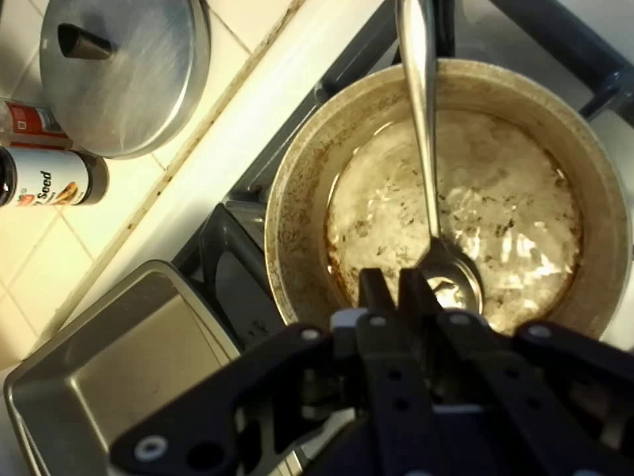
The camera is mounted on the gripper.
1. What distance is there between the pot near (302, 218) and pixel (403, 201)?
Approximately 5.8 centimeters.
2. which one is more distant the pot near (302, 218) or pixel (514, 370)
The pot near (302, 218) is deeper.
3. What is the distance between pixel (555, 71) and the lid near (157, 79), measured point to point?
25.9 centimeters
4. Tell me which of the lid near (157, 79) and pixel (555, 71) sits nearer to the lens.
Pixel (555, 71) is in front.
